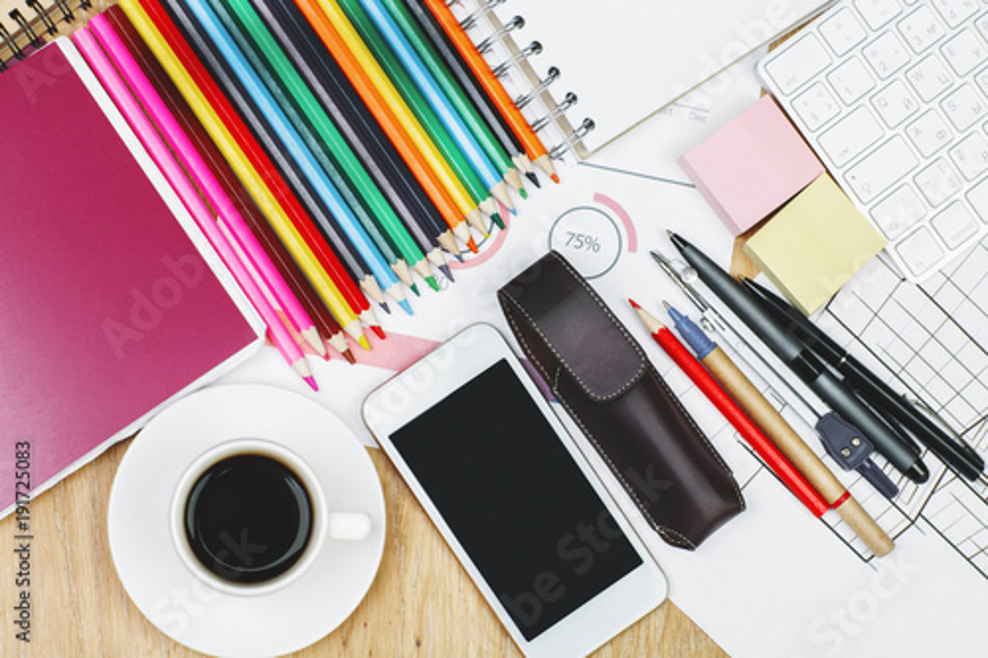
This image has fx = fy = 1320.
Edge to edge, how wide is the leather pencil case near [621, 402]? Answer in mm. A grasp on the leather pencil case near [621, 402] requires a jaw opening of about 38mm.
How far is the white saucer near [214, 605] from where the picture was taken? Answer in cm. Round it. The estimated depth of the white saucer near [214, 605] from the camera is 53cm.
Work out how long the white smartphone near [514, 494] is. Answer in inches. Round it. Physically, the white smartphone near [514, 494] is about 5in in length.
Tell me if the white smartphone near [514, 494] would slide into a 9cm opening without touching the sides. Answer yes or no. yes
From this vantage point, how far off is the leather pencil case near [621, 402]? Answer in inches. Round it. The distance from the camera to the leather pencil case near [621, 402] is 22in.
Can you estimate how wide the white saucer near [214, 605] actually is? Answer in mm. The white saucer near [214, 605] has a width of 112mm.
